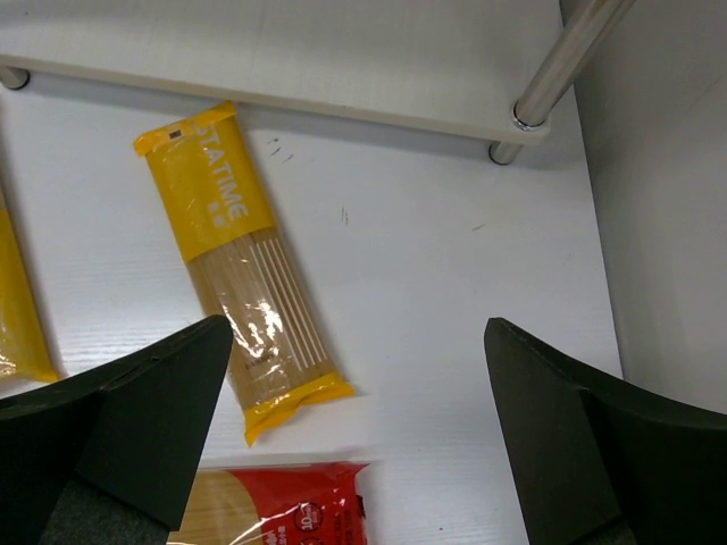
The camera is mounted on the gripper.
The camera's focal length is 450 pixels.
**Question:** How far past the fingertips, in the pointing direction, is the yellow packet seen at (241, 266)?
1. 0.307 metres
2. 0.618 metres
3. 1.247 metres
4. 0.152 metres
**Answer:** 4. 0.152 metres

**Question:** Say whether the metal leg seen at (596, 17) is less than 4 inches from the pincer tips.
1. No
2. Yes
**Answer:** 1. No

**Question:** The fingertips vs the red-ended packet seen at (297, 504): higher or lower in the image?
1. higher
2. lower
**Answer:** 1. higher

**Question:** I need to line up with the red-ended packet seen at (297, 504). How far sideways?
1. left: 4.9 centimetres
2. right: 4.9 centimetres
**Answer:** 1. left: 4.9 centimetres

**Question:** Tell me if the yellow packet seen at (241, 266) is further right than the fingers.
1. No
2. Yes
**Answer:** 1. No

